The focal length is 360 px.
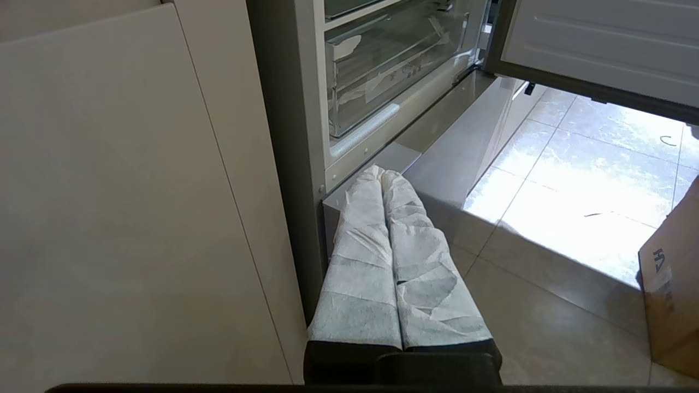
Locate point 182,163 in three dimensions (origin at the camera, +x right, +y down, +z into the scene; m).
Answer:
(-0.165, -0.036, 0.347)

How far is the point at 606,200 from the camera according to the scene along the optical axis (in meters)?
1.480

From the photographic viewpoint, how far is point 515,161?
5.575 ft

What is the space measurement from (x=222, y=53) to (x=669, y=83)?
2.281ft

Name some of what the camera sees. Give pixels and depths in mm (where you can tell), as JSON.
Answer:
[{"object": "steel panel", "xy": [437, 179]}, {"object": "tiled floor", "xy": [574, 218], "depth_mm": 1417}]

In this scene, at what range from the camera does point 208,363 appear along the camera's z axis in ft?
1.704

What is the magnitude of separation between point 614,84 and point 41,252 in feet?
2.763

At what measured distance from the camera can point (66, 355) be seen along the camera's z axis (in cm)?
35.0

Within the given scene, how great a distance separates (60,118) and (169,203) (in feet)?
0.408

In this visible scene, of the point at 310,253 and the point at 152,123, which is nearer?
the point at 152,123

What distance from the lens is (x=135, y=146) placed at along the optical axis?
0.307 metres

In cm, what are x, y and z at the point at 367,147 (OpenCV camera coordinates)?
(2.9, -8.7, 58.2)

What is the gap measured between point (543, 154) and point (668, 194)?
50.7 centimetres

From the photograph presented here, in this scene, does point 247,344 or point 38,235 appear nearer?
point 38,235

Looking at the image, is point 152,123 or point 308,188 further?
point 308,188

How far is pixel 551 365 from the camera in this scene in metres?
1.012

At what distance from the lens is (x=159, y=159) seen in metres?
0.329

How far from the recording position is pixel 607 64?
0.622m
